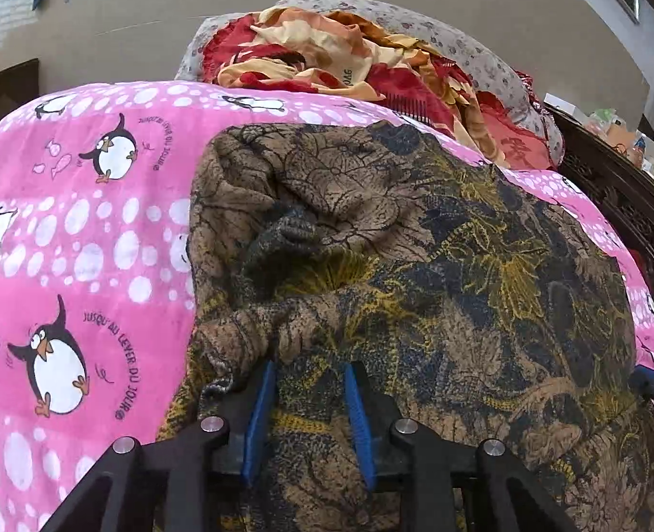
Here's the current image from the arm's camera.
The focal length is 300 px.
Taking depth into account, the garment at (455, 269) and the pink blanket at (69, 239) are 8.7 in apart.
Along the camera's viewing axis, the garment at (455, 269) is 6.2 in out.
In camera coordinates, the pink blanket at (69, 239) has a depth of 4.7 in.
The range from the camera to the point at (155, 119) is 6.3 in.
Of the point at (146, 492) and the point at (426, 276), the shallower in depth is the point at (146, 492).
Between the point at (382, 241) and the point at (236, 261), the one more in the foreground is the point at (236, 261).
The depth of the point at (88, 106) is 6.0 in.
